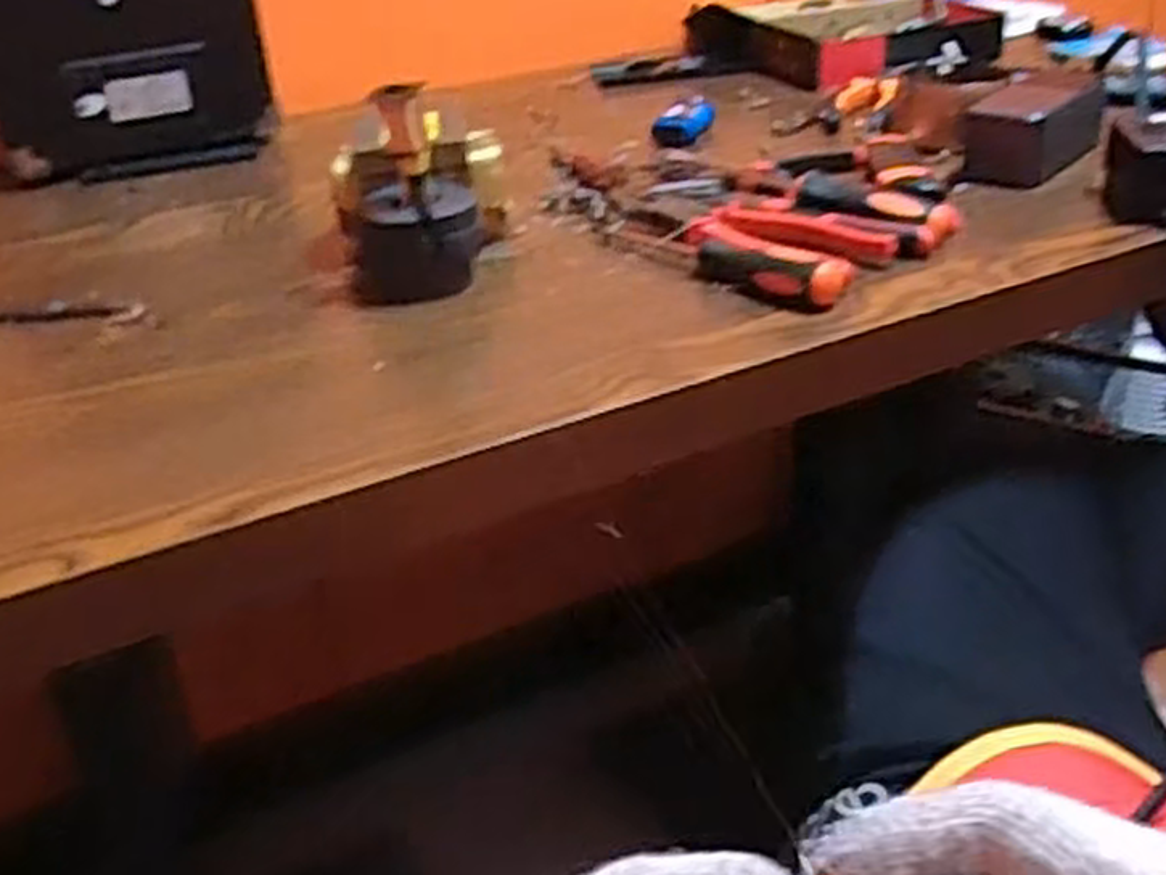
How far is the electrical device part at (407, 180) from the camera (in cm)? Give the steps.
Edge pixels: (417, 82), (417, 303)
Physical size ≈ 13.0 cm
Size in pixels = 303 − 82 = 221 px
Focal length ≈ 1230 px
Depth = focal length × physical size ÷ size in pixels = 1230 × 13.0 ÷ 221 = 72.4 cm
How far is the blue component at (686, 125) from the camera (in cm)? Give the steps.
Edge pixels: (657, 146), (710, 102)
Physical size ≈ 5.5 cm
Size in pixels = √((710 − 657)² + (146 − 102)²) = 69 px
Depth = focal length × physical size ÷ size in pixels = 1230 × 5.5 ÷ 69 = 98.0 cm
